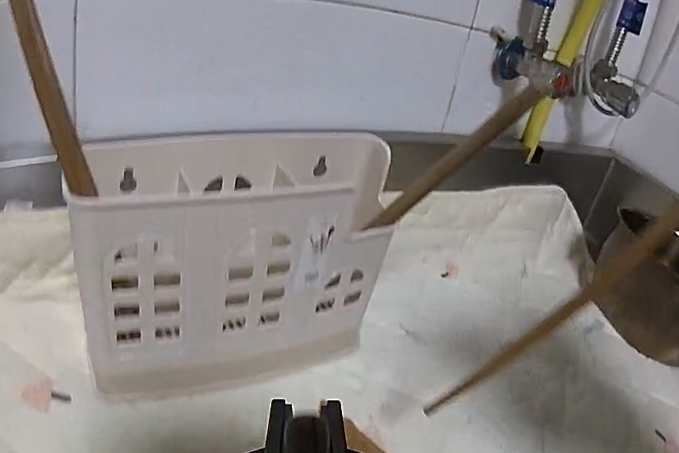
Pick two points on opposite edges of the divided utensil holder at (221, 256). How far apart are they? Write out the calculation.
Actual size ≈ 15.3 cm
Edge pixels: (225, 135), (242, 380)
Size in the image = √((242 - 225)² + (380 - 135)²) = 246 px
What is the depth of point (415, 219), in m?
0.459
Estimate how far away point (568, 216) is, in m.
0.559
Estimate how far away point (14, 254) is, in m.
0.296
